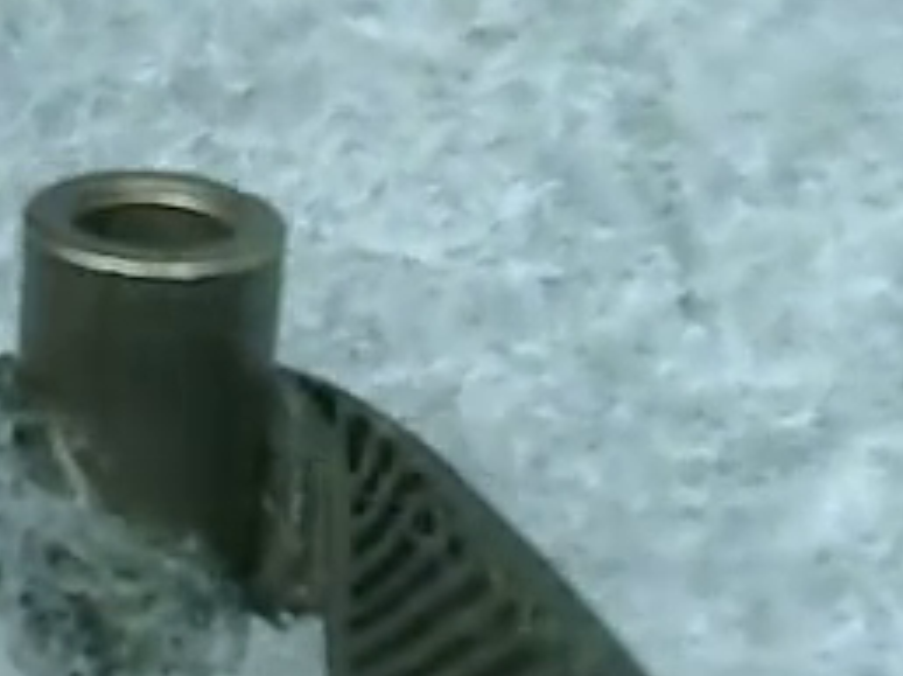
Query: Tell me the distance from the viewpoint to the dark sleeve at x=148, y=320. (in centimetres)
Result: 10 cm.
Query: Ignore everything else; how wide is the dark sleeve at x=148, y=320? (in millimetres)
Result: 17 mm.
